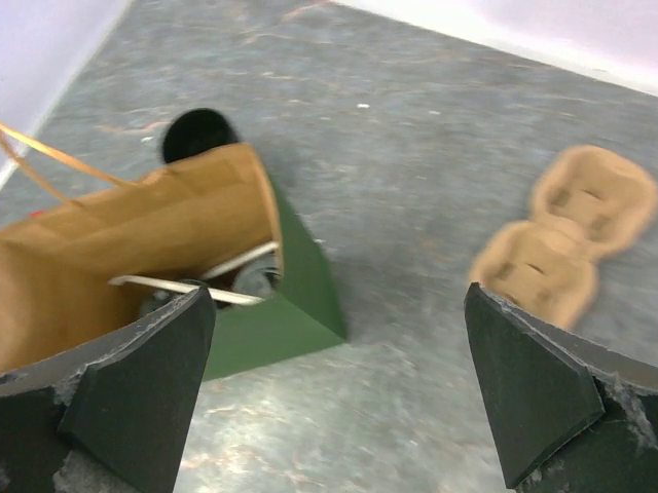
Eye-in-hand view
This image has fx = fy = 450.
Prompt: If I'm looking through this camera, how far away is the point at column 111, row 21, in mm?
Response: 760 mm.

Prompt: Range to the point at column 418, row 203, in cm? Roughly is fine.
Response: It's roughly 56 cm from the lens.

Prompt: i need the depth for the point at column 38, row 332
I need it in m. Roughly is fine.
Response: Around 0.35 m.

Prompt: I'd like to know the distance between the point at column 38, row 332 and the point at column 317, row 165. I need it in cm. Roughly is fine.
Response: Approximately 37 cm.

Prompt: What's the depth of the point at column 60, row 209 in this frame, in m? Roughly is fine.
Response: I'd say 0.33 m.

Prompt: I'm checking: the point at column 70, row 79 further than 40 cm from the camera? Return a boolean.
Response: true

